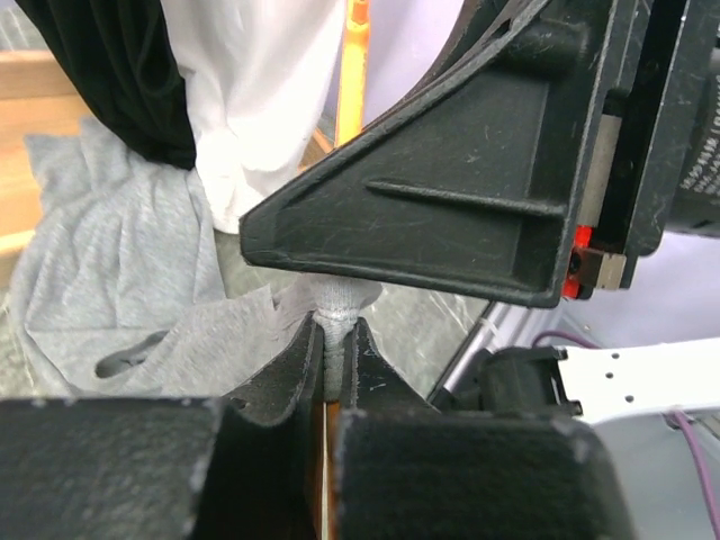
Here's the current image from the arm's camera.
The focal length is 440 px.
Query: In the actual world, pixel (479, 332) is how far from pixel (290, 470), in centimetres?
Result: Estimated: 53.4cm.
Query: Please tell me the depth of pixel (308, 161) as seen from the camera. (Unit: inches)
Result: Approximately 22.7in.
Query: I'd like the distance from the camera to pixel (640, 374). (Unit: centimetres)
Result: 35.4cm.
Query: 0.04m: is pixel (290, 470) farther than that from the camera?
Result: yes
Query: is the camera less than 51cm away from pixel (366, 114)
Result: no
